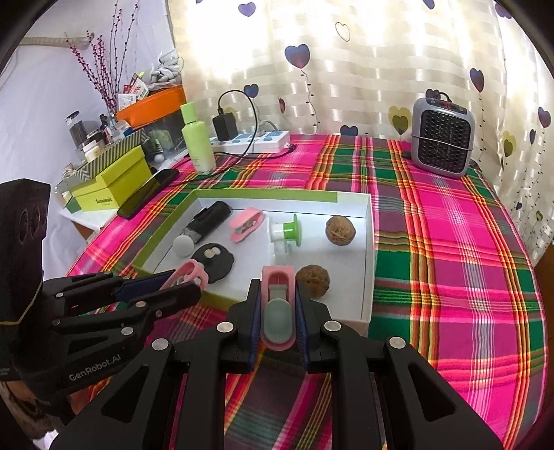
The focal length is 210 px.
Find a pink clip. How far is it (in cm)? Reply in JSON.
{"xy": [251, 217], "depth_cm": 24.2}
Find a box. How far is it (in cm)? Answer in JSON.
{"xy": [118, 181], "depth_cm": 39.2}
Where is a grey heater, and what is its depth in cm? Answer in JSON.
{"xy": [443, 128], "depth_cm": 23.2}
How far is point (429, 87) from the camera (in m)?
0.30
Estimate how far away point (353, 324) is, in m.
0.13
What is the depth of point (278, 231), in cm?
21.2
